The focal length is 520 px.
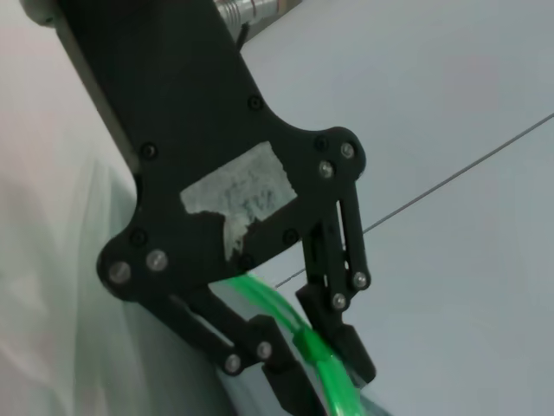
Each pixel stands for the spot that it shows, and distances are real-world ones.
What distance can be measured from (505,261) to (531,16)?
0.933 ft

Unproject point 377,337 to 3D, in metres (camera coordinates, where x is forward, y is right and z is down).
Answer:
(0.508, 0.092, 0.124)

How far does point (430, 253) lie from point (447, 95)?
7.31 inches

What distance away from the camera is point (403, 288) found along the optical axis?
520mm

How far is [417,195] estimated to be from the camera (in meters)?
0.555

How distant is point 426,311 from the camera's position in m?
0.499

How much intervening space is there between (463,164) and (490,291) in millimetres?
138

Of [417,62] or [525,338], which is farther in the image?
[417,62]

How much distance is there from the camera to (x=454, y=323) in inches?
18.96

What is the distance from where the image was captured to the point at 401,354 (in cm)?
49.1

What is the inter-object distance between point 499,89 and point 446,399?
321 millimetres

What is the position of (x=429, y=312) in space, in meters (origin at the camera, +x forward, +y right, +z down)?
(0.496, 0.138, 0.097)

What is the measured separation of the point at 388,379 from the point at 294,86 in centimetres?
40.9

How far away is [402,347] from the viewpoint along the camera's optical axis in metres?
0.492

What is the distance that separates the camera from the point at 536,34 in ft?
1.867

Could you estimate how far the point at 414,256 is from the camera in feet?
1.735

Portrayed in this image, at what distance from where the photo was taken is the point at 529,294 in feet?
1.519

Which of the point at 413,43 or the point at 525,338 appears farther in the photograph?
the point at 413,43

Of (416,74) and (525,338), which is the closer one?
(525,338)

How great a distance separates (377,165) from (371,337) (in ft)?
0.631

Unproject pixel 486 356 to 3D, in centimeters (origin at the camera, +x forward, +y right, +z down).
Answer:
(45.6, 17.6, 12.7)
